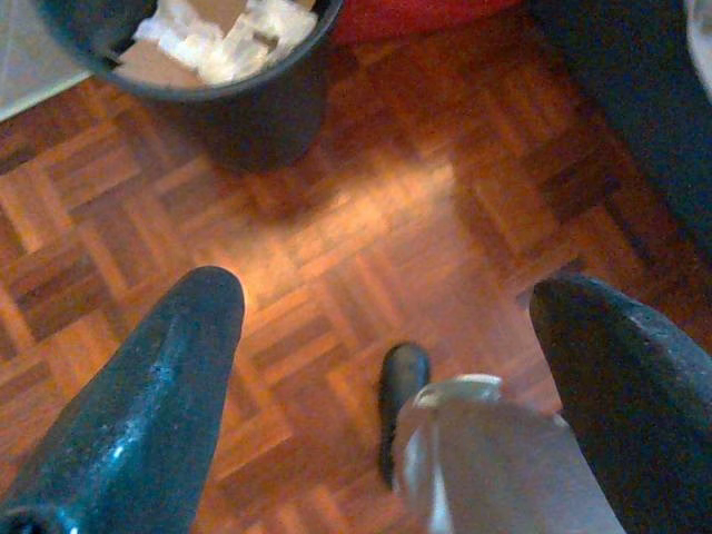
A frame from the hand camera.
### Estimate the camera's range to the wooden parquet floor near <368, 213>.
about 65.1 cm

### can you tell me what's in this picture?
two dark gripper fingers are over a reddish-brown parquet floor, with a blurry pale object between them and a black bin holding crumpled white stuff near the top.

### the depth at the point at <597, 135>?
about 68.0 cm

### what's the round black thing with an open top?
a trash bin

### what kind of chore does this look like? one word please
cleaning

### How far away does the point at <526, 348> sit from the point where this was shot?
about 63.4 cm

